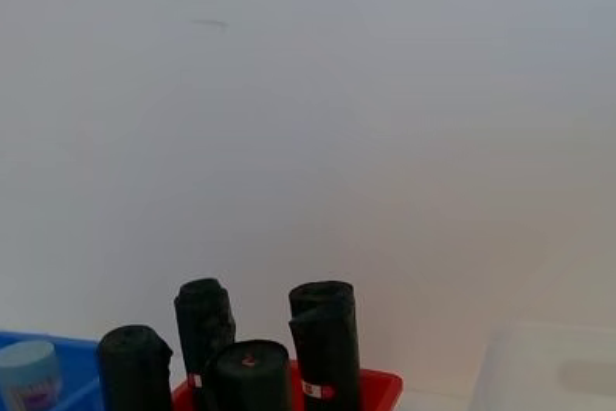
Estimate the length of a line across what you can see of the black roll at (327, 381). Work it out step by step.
Actual size ~ 4.1 cm
Opposite edges: (302, 383), (358, 379)
Apparent size = sqrt((358 - 302)**2 + (383 - 379)**2) = 56 px
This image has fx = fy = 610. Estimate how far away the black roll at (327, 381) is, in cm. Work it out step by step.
Distance from the camera = focal length * actual size / apparent size = 610 * 4.1 / 56 = 44.7 cm
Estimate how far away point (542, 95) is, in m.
0.48
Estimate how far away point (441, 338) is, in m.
0.59
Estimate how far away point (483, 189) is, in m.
0.52
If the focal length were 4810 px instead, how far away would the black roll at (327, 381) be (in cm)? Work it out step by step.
Distance from the camera = focal length * actual size / apparent size = 4810 * 4.1 / 56 = 352.2 cm
